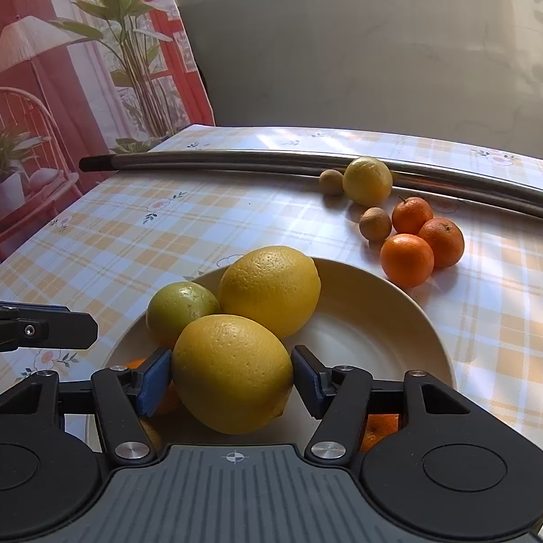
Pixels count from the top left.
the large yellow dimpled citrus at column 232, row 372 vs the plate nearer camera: large yellow dimpled citrus
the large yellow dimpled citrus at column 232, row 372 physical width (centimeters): 4.9
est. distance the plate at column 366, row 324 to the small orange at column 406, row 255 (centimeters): 5.5
